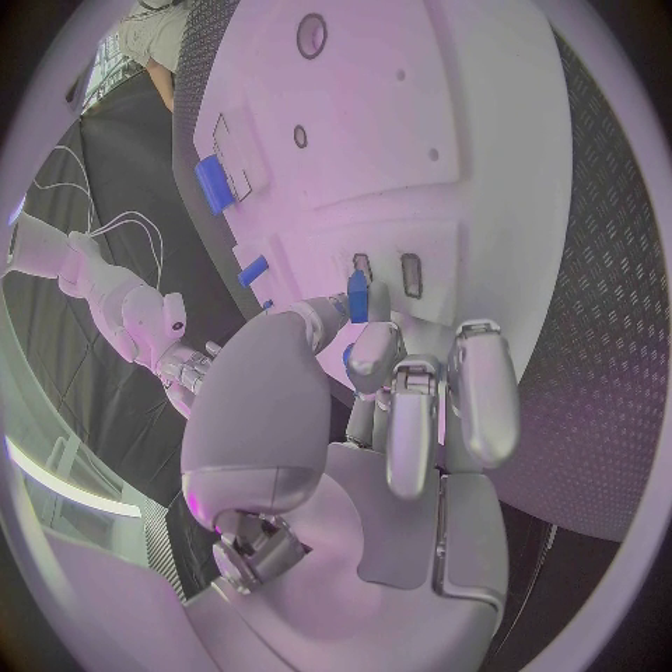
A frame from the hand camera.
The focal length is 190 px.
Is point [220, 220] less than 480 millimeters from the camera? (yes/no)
Yes
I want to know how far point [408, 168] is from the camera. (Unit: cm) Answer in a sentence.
In camera coordinates, point [408, 168] has a depth of 6.9 centimeters.
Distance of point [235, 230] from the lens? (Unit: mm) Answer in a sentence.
Point [235, 230] appears at a camera distance of 256 millimeters.
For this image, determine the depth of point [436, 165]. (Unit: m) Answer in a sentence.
From the viewpoint of this photo, point [436, 165] is 0.061 meters away.
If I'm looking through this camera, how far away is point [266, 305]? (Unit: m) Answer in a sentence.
The distance from the camera to point [266, 305] is 0.280 meters.
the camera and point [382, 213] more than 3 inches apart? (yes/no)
Yes
